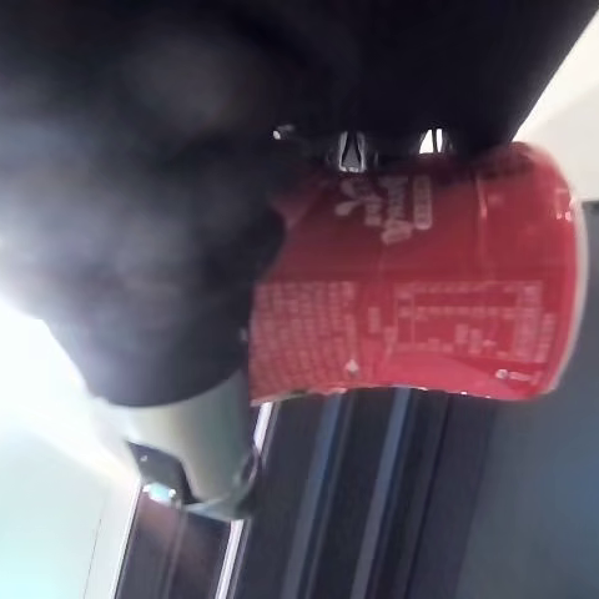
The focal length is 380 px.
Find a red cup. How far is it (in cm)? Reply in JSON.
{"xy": [428, 276], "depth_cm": 7.4}
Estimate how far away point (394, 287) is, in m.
0.076
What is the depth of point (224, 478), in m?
0.079
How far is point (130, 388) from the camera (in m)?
0.062
